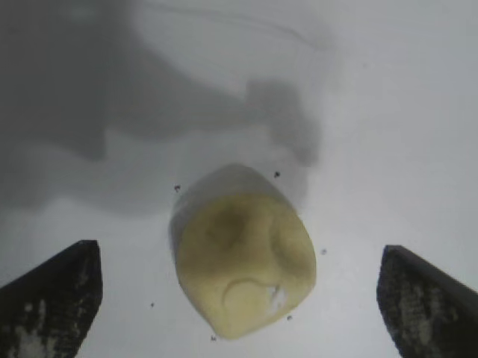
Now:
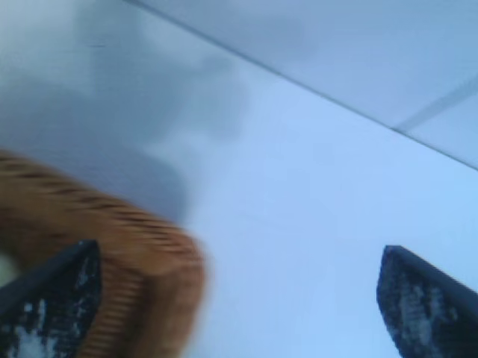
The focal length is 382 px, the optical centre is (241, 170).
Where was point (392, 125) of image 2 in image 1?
out of view
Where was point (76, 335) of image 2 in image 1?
on the gripper
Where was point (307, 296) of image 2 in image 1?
out of view
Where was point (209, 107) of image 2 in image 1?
out of view
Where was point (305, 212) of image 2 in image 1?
out of view
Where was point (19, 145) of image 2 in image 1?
out of view
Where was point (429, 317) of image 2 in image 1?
on the gripper
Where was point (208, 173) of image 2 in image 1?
out of view
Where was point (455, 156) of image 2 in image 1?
out of view
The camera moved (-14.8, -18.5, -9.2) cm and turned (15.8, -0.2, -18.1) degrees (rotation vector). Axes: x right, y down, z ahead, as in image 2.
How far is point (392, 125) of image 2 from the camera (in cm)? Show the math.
In image 1: out of view, so can't triangulate
Depth ~ 32.8 cm
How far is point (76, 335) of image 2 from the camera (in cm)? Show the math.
In image 1: it moves with the camera, so can't triangulate
Depth ~ 10.5 cm
